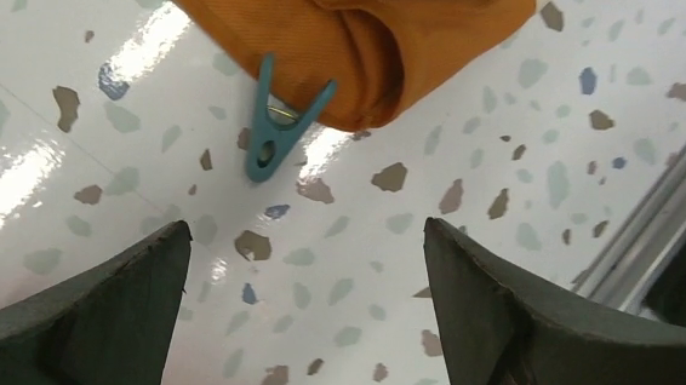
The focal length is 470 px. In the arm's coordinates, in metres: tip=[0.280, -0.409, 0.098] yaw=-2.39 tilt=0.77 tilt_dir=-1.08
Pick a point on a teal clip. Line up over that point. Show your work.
Teal clip: at (272, 138)
Going straight down, the gripper lands at: (272, 181)
Gap right in the picture: about 0.000 m
Gap up in the picture: about 0.022 m
Picture right, in the arm's axes = (cos(yaw), sin(yaw)) = (cos(-2.39), sin(-2.39)) = (-0.731, -0.683)
Picture up, in the arm's axes = (-sin(yaw), cos(yaw)) = (0.683, -0.731)
Move = gap right * picture right + gap up * picture up = 0.000 * (-0.731, -0.683) + 0.022 * (0.683, -0.731) = (0.015, -0.016) m
Target = tip + move = (0.280, -0.409) + (0.015, -0.016) = (0.295, -0.425) m
Length of the move = sqrt(0.015^2 + (-0.016)^2) = 0.022 m
Lined up before moving (within 0.02 m)? 0.022 >= 0.02, so no
